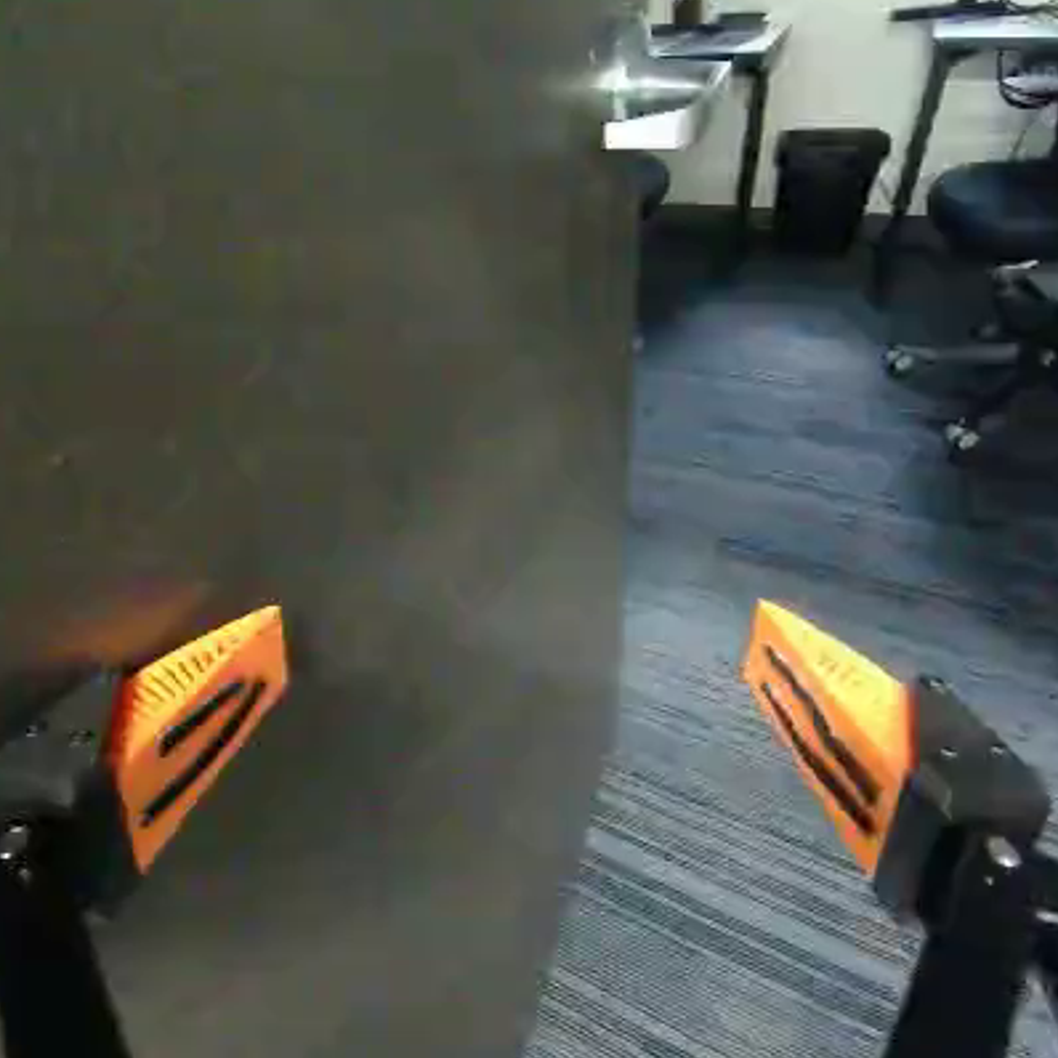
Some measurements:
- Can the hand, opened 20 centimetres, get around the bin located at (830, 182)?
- Nope
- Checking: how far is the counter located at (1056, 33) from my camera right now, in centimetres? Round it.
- 163 centimetres
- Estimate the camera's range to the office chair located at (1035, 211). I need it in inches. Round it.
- 51 inches
